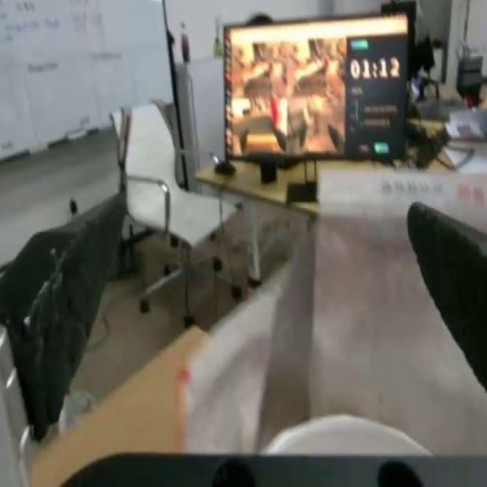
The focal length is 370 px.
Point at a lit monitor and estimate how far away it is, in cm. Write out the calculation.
Location: (313, 86)
Endpoints: (224, 86), (406, 86)
Apparent span = 406 - 224 = 182 px
Real span ~ 63.1 cm
Distance = focal length * real span / apparent span = 370 * 63.1 / 182 = 128.3 cm
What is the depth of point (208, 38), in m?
3.572
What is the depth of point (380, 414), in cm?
41.1
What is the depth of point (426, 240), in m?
0.116
